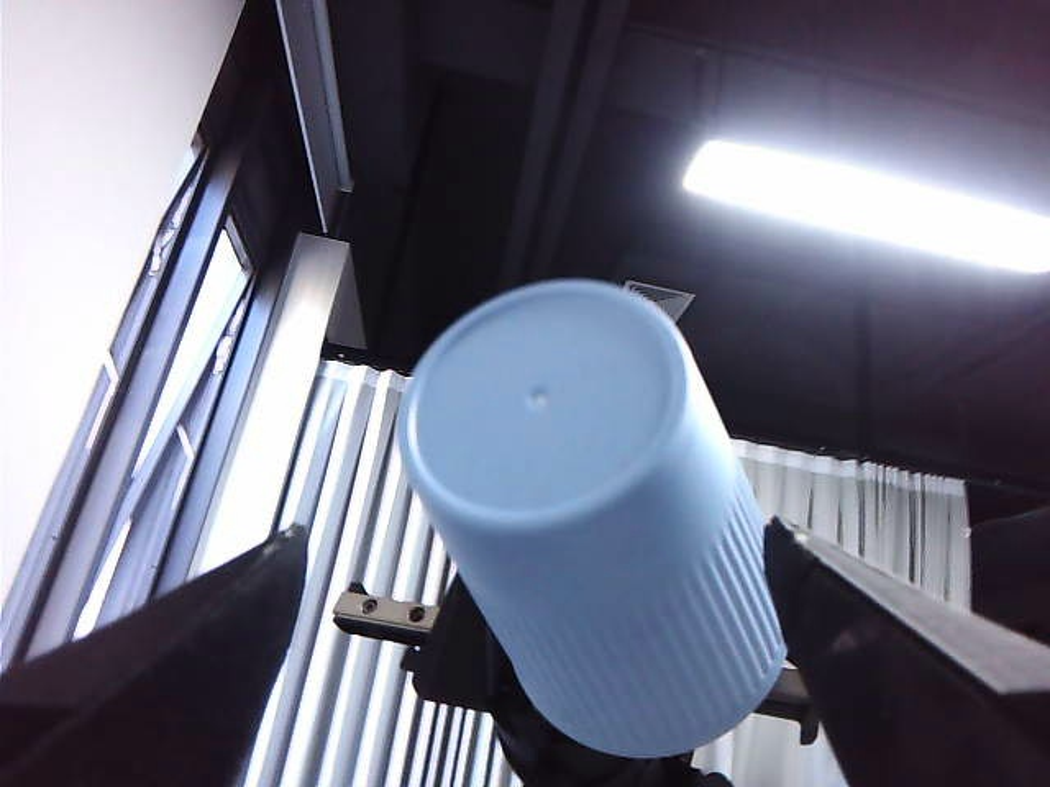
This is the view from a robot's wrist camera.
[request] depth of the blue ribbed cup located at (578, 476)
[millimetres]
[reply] 132 millimetres.
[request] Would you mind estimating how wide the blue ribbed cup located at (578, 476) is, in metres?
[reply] Close to 0.060 metres.
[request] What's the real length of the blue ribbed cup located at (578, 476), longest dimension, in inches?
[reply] Maybe 4.2 inches.
